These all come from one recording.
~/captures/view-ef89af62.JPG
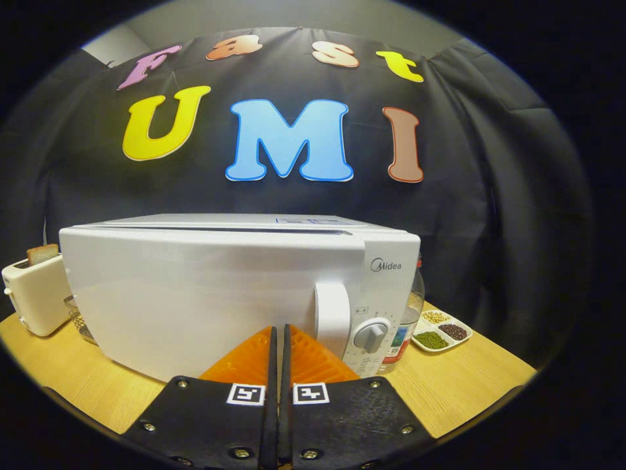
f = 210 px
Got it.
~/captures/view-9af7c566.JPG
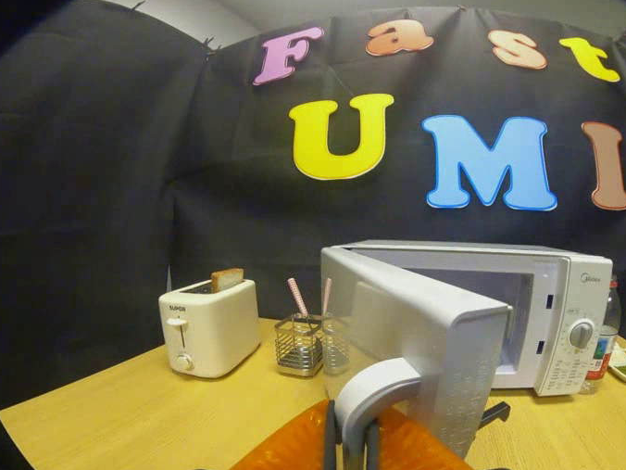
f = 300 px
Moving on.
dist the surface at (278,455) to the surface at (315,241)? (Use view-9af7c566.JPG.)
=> 732 millimeters.
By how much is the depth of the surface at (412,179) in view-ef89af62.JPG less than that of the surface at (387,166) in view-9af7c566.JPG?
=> 153 millimeters.
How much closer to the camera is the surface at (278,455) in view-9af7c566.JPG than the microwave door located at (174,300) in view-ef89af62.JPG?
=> 52 millimeters.
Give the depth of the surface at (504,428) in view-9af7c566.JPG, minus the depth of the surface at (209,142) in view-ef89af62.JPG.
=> -221 millimeters.
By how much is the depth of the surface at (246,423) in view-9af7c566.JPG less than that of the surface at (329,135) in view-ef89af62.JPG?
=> 193 millimeters.
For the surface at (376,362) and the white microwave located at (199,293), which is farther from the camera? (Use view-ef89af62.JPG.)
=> The surface at (376,362).
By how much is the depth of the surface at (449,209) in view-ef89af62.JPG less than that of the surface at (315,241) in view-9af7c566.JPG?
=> 200 millimeters.
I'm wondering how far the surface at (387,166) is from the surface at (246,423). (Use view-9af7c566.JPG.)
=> 697 millimeters.
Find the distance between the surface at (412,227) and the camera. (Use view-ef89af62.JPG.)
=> 609 millimeters.
